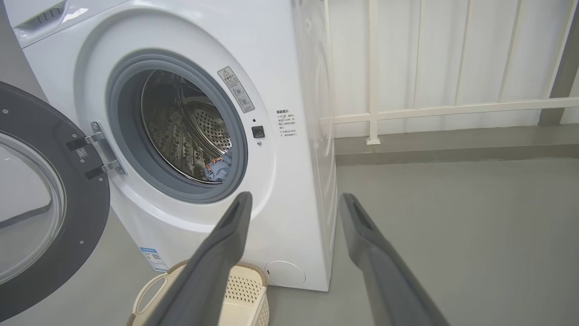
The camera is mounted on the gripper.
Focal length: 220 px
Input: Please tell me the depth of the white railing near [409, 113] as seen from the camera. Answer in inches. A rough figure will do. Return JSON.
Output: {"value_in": 46}
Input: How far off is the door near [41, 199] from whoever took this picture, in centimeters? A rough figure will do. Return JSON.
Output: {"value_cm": 42}
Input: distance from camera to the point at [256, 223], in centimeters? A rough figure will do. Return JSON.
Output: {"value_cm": 51}
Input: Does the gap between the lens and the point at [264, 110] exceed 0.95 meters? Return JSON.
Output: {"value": false}
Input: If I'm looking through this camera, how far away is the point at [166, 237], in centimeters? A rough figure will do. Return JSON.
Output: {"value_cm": 63}
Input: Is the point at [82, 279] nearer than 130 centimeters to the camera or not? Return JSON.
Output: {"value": true}
